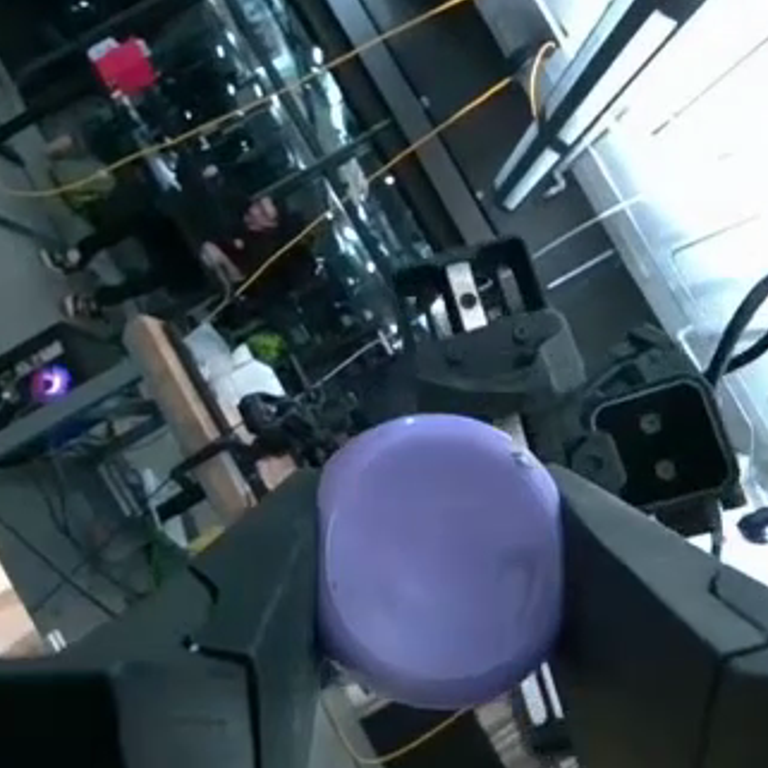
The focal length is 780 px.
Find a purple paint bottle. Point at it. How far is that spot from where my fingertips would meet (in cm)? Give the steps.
Where the fingertips would meet: at (435, 506), depth ≈ 11.0 cm
Purple paint bottle: at (436, 558), depth ≈ 8.8 cm
Forward = object depth - fingertip depth = 8.8 - 11.0 = -2.2 cm
Right of the fingertips ≈ -0.2 cm
Down from the fingertips ≈ 0.2 cm
Total distance = √(forward² + right² + down²) = √((-2.2)² + (-0.2)² + 0.2²) = 2.2 cm
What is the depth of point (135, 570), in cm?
269.4
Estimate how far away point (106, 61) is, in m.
4.30
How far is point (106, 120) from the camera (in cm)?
488.9
